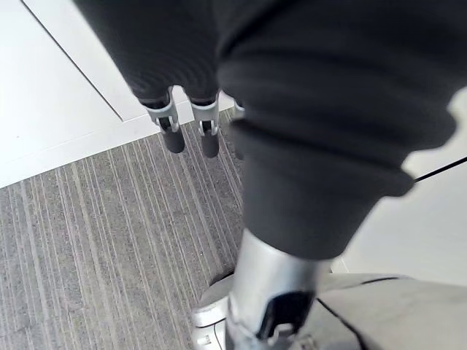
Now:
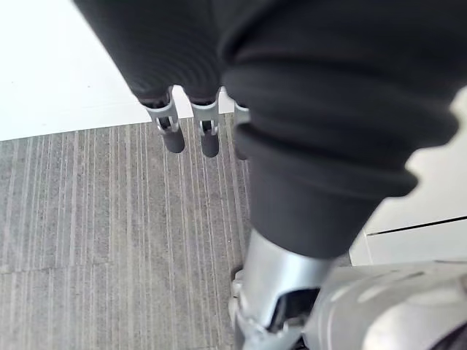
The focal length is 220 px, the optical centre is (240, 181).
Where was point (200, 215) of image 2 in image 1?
[167, 236]
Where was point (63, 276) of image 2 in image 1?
[42, 332]
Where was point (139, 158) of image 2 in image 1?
[92, 193]
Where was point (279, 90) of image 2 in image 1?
on the gripper
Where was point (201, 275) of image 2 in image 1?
[180, 295]
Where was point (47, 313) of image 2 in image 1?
out of view
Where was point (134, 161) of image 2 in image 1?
[88, 197]
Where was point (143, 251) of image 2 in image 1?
[116, 286]
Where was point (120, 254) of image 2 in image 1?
[94, 296]
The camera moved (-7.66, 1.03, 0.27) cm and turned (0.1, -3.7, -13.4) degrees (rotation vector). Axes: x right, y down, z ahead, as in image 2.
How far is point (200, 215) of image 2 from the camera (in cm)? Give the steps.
Same point in image 1: (167, 236)
Lens distortion: small
Corrected for the turn = (167, 236) rotated by (-0.1, 3.7, 13.4) degrees = (172, 219)
Parallax in x = 172 - 200 = -28 px
Pixels from centre = 172 - 240 = -68 px
Depth = (focal length * move right - pixels from centre * move ahead) / parallax = (220 * (-7.66) - (-68) * 0.27) / (-28) = (-1685.2 - (-18.36)) / (-28) = -1666.84 / (-28) = 59.5 cm
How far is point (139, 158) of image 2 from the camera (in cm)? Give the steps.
Same point in image 1: (92, 193)
Lens distortion: small
Corrected for the turn = (92, 193) rotated by (-0.1, 3.7, 13.4) degrees = (113, 161)
Parallax in x = 113 - 139 = -26 px
Pixels from centre = 113 - 240 = -127 px
Depth = (focal length * move right - pixels from centre * move ahead) / parallax = (220 * (-7.66) - (-127) * 0.27) / (-26) = (-1685.2 - (-34.29)) / (-26) = -1650.91 / (-26) = 63.5 cm
